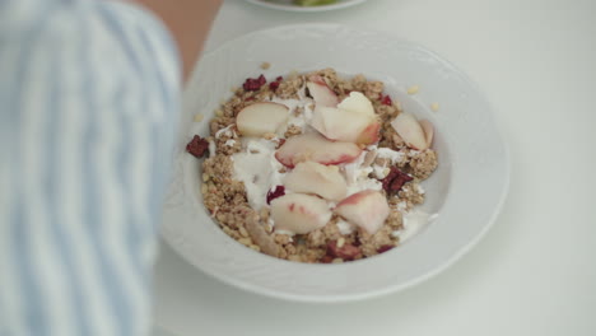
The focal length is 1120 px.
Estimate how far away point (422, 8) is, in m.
0.936
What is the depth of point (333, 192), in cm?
74.4
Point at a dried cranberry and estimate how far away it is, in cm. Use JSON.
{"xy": [343, 251], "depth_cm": 71.9}
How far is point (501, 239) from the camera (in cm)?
75.4
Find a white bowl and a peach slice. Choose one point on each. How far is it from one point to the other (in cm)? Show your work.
White bowl: at (447, 187), depth ≈ 75.8 cm
Peach slice: at (316, 150), depth ≈ 77.2 cm
Difference across the image ≈ 9.2 cm
Depth difference = 77.2 − 75.8 = 1.4 cm
Distance = √(difference across the image² + depth difference²) = √(9.2² + 1.4²) = 9.3 cm
